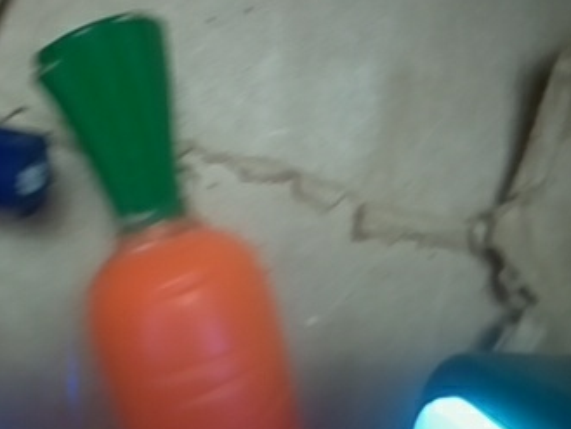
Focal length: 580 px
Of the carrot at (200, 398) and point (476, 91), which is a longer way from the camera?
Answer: Point (476, 91).
